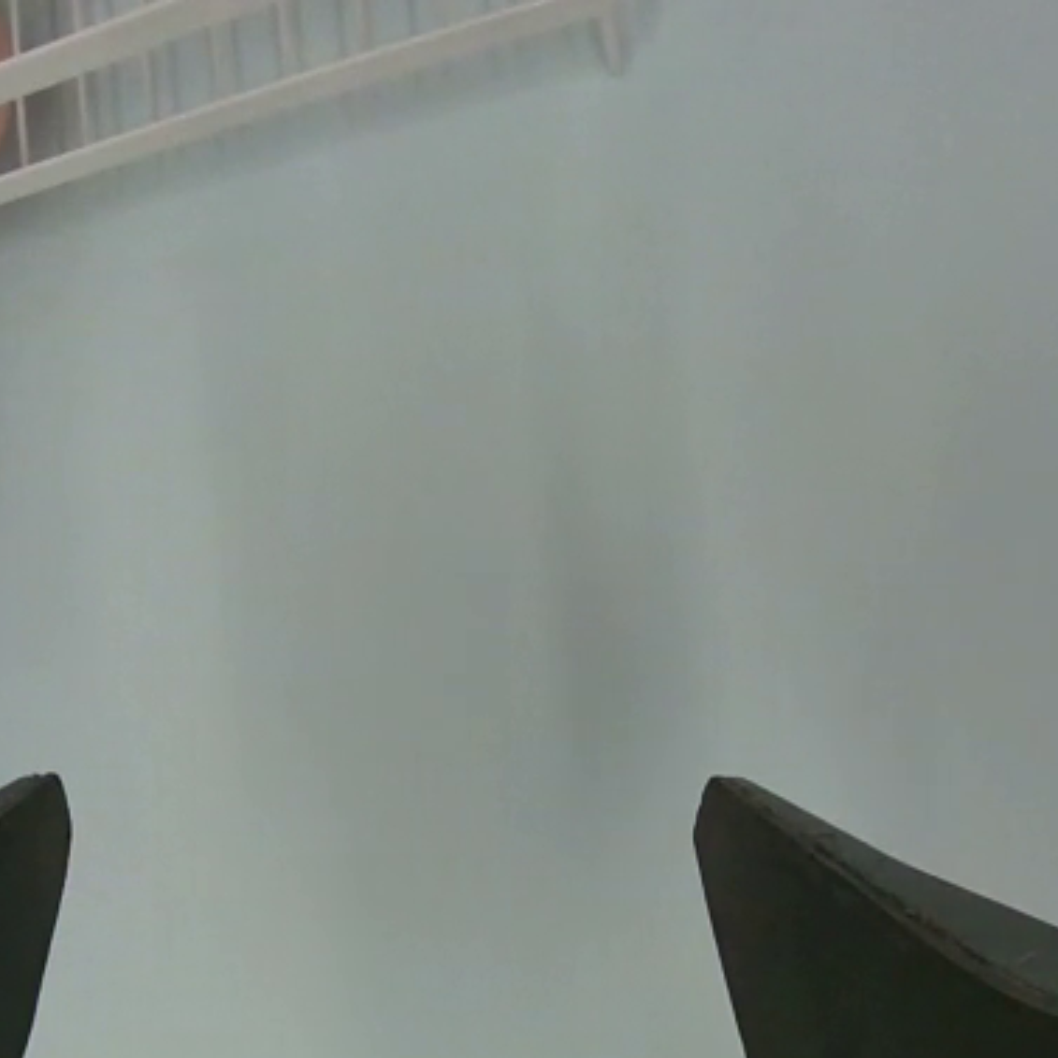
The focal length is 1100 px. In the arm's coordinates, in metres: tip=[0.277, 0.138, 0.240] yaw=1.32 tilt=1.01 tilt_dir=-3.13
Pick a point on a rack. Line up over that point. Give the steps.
Rack: at (105, 54)
Where the gripper would land: (647, 773)
Error right in the image ~ -0.133 m
Error up in the image ~ 0.210 m
Image right, in the arm's axes = (cos(yaw), sin(yaw)) = (cos(1.32), sin(1.32)) = (0.248, 0.969)
Image up, in the arm's axes = (-sin(yaw), cos(yaw)) = (-0.969, 0.248)
Move = error right * image right + error up * image up = -0.133 * (0.248, 0.969) + 0.210 * (-0.969, 0.248) = (-0.236, -0.077) m
Target = tip + move = (0.277, 0.138) + (-0.236, -0.077) = (0.041, 0.061) m
Distance to move = sqrt((-0.236)**2 + (-0.077)**2) = 0.248 m
Already lined up (within 0.02 m)? 0.248 >= 0.02, so no
